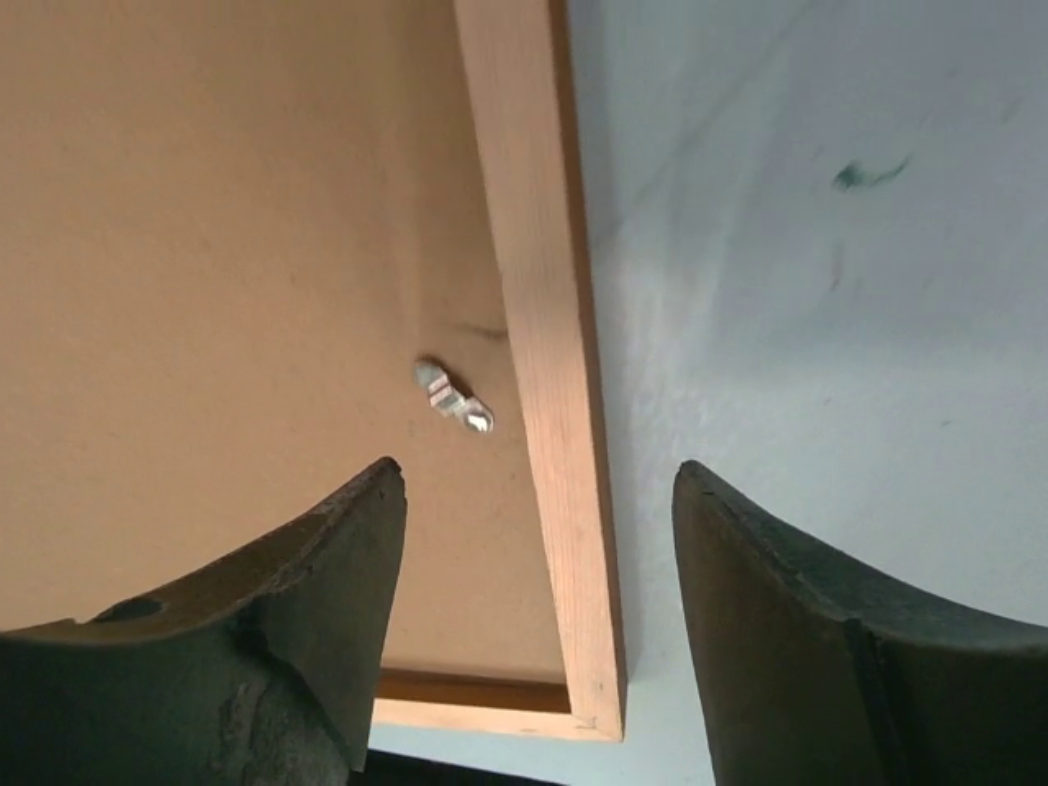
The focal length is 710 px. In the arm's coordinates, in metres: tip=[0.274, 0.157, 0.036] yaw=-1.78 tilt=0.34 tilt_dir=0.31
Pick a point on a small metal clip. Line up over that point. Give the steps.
Small metal clip: at (459, 405)
Spot straight below the gripper: (546, 440)
Offset right in the image: about -0.023 m
Offset up in the image: about -0.001 m
Image right, in the arm's axes = (cos(yaw), sin(yaw)) = (cos(-1.78), sin(-1.78)) = (-0.208, -0.978)
Image up, in the arm's axes = (-sin(yaw), cos(yaw)) = (0.978, -0.208)
Move = offset right * image right + offset up * image up = -0.023 * (-0.208, -0.978) + (-0.001) * (0.978, -0.208) = (0.004, 0.023) m
New position = tip + move = (0.274, 0.157) + (0.004, 0.023) = (0.278, 0.180) m
Length of the move = sqrt(0.004^2 + 0.023^2) = 0.023 m
Lined up before the move (within 0.02 m)? 0.023 >= 0.02, so no
